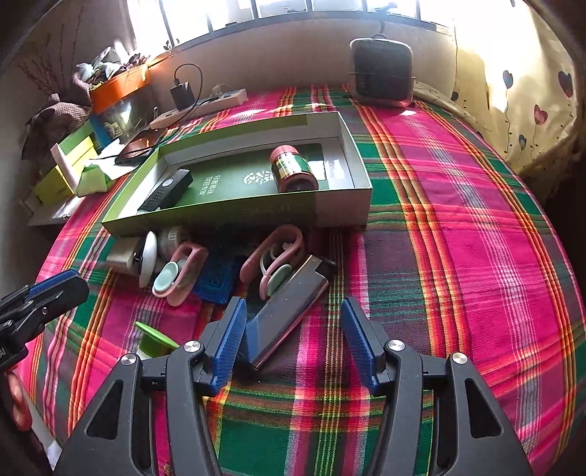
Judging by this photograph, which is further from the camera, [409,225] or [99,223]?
[99,223]

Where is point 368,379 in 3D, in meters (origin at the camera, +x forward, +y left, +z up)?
(0.068, -0.028, -0.049)

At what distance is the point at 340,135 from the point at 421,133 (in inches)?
5.32

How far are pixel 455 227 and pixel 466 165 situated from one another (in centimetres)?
12.6

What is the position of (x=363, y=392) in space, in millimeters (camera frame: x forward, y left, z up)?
(95, -38, -77)

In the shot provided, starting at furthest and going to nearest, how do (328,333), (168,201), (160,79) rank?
1. (160,79)
2. (168,201)
3. (328,333)

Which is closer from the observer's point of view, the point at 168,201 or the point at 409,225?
the point at 409,225

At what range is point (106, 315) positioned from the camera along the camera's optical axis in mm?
142

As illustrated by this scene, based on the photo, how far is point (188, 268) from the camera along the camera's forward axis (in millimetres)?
140

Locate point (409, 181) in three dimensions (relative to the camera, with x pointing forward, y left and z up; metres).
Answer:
(0.189, -0.113, 0.062)

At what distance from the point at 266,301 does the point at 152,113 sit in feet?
2.576

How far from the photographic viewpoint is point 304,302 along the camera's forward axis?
0.407 ft

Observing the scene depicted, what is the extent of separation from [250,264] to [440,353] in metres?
0.128

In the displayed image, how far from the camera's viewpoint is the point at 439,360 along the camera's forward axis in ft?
0.217

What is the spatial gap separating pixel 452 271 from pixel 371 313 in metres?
0.069

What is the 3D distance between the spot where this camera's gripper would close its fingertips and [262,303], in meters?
0.020

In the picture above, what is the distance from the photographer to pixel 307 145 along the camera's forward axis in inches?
9.60

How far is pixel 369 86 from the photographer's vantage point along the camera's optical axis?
0.309m

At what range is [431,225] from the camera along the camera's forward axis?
15.5cm

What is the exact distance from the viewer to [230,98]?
41.0 cm

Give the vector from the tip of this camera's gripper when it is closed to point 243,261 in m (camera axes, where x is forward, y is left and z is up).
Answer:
(0.017, 0.033, 0.026)

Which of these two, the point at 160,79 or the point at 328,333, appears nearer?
the point at 328,333

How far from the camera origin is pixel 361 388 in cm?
9.7

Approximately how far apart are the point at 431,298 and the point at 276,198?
120 millimetres

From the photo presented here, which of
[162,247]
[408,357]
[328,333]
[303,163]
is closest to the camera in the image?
[408,357]

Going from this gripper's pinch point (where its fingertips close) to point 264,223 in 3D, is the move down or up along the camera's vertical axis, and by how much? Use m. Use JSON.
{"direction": "up", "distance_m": 0.052}

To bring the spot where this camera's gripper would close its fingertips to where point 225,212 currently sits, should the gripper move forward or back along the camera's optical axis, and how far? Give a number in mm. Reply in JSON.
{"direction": "forward", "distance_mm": 25}
